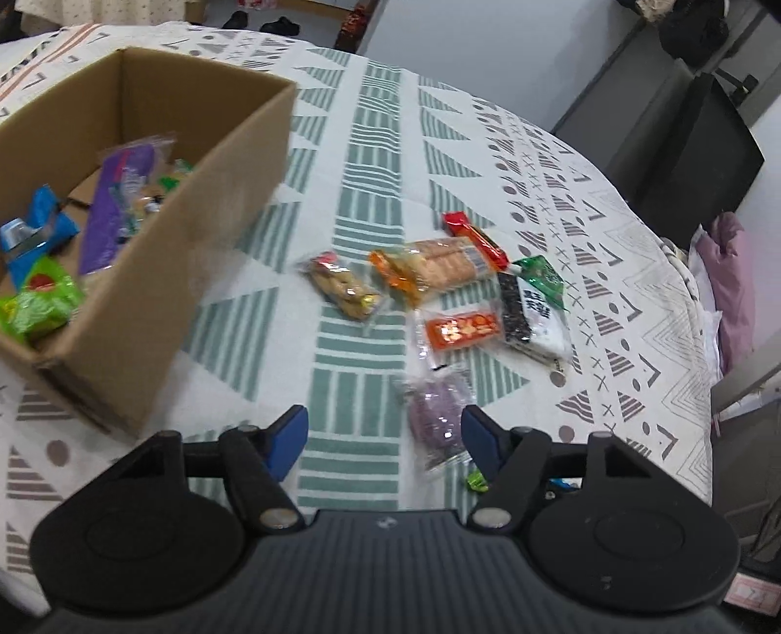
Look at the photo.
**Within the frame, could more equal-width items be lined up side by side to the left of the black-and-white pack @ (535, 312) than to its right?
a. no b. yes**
b

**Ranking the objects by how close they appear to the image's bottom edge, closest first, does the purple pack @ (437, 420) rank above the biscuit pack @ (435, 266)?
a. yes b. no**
a

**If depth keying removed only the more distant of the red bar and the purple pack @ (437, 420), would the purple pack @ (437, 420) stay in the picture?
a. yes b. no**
a

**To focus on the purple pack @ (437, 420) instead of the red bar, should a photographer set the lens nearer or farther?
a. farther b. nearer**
b

